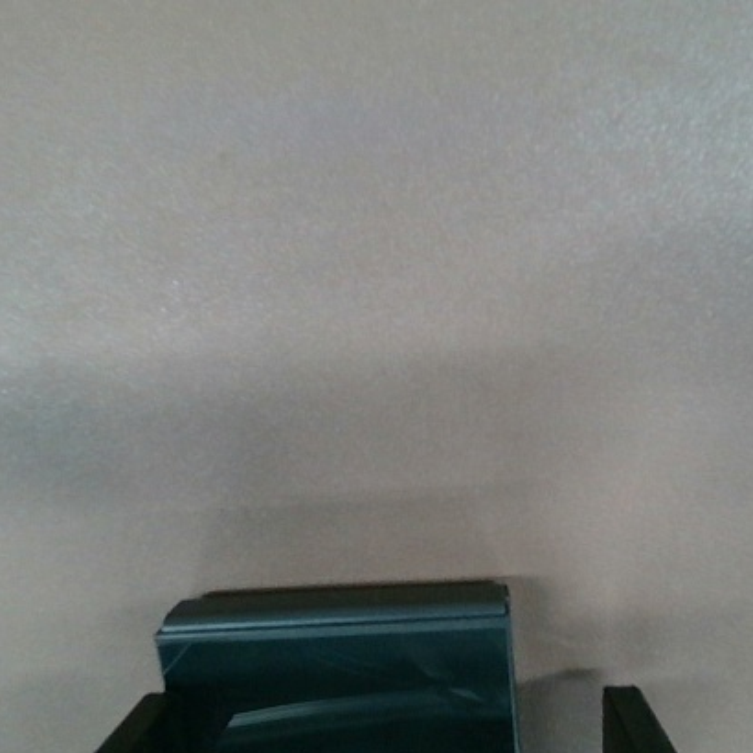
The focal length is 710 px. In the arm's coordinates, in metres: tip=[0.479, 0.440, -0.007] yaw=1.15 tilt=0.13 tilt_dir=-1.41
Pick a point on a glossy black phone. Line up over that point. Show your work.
Glossy black phone: pixel (337, 735)
Where the gripper would land: (394, 702)
Error right in the picture ≈ -0.008 m
Error up in the picture ≈ 0.005 m (measured in the arm's xy plane; from this camera angle, the point appears below the landing spot)
Picture right, in the arm's axes = (cos(yaw), sin(yaw)) = (cos(1.15), sin(1.15)) = (0.408, 0.913)
Picture up, in the arm's axes = (-sin(yaw), cos(yaw)) = (-0.913, 0.408)
Move = error right × picture right + error up × picture up = -0.008 × (0.408, 0.913) + 0.005 × (-0.913, 0.408) = (-0.008, -0.005) m
New position = tip + move = (0.479, 0.440) + (-0.008, -0.005) = (0.471, 0.435) m
Distance to move = √((-0.008)² + (-0.005)²) = 0.009 m
Lined up to begin with (within 0.02 m)? 0.009 < 0.02, so yes
